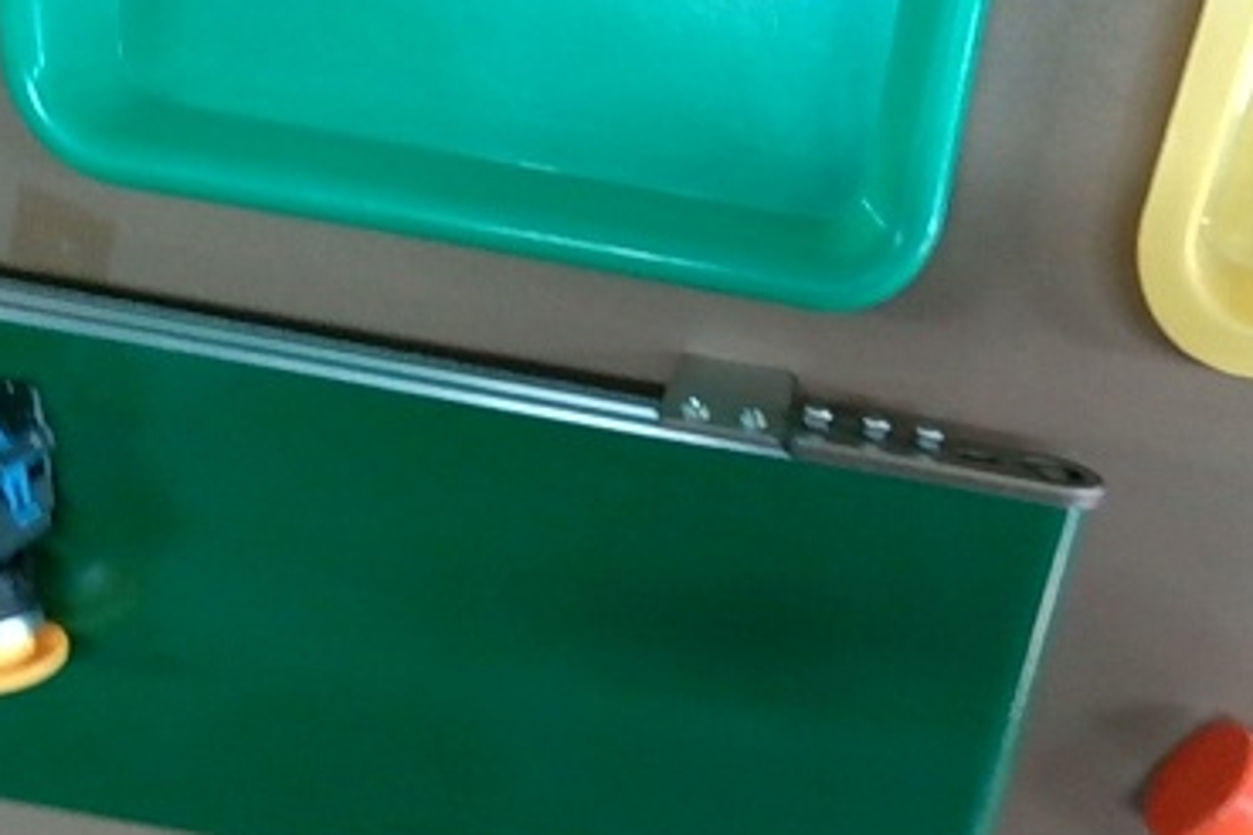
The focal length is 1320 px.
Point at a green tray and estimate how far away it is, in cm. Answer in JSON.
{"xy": [653, 35], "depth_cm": 35.4}
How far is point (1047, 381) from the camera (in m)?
0.39
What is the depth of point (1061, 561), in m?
0.35
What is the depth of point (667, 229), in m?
0.37
